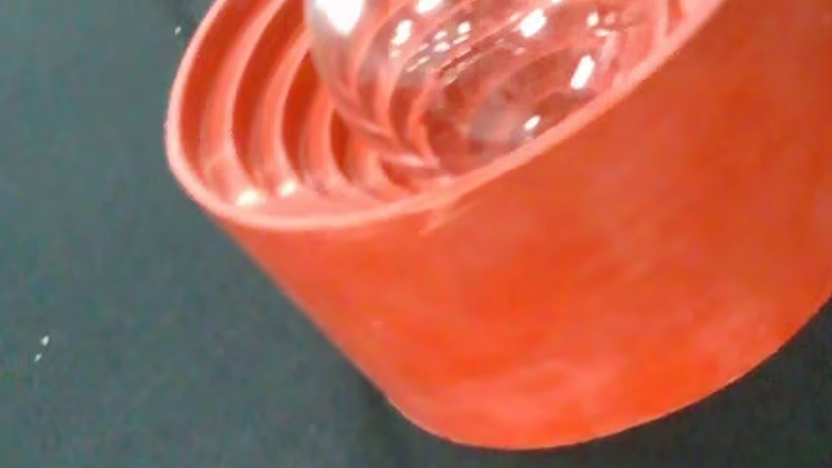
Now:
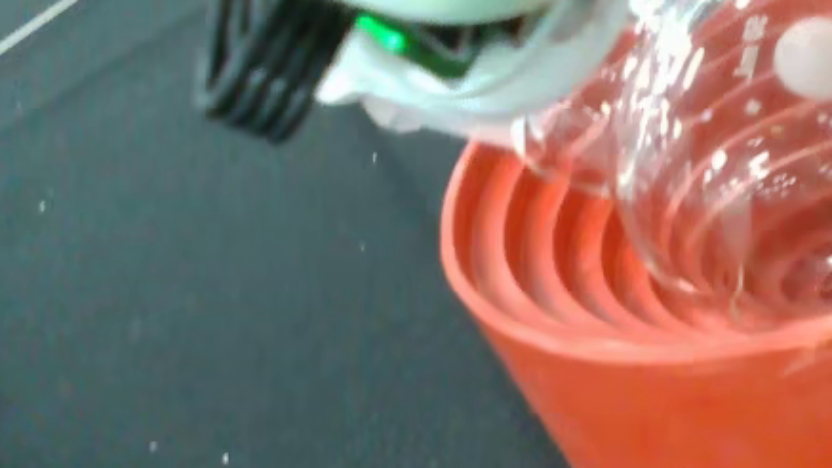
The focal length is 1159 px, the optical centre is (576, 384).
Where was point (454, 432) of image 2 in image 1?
[247, 303]
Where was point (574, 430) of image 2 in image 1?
[295, 293]
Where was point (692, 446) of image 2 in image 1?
[376, 299]
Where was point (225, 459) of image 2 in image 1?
[45, 341]
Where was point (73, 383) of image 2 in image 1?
out of view
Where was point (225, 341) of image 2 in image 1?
[47, 231]
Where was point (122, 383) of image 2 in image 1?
out of view
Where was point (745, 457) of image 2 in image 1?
[419, 306]
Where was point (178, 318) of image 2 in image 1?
[4, 212]
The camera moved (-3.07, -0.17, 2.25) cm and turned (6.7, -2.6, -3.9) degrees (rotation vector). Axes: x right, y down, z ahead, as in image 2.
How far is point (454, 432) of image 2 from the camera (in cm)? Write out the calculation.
Same point in image 1: (247, 303)
Lens distortion: small
Without the rotation = (247, 303) rotated by (-6.7, 2.6, 3.9) degrees = (305, 419)
Parallax in x = 305 − 454 = -149 px
Pixels from centre = 305 − 576 = -271 px
Depth = (focal length × move right − pixels from centre × move ahead) / parallax = (1159 × (-3.07) − (-271) × 2.25) / (-149) = (-3558.13 − (-609.75)) / (-149) = -2948.38 / (-149) = 19.8 cm
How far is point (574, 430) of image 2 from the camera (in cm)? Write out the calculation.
Same point in image 1: (295, 293)
Lens distortion: small
Without the rotation = (295, 293) rotated by (-6.7, 2.6, 3.9) degrees = (353, 412)
Parallax in x = 353 − 574 = -221 px
Pixels from centre = 353 − 576 = -223 px
Depth = (focal length × move right − pixels from centre × move ahead) / parallax = (1159 × (-3.07) − (-223) × 2.25) / (-221) = (-3558.13 − (-501.75)) / (-221) = -3056.38 / (-221) = 13.8 cm
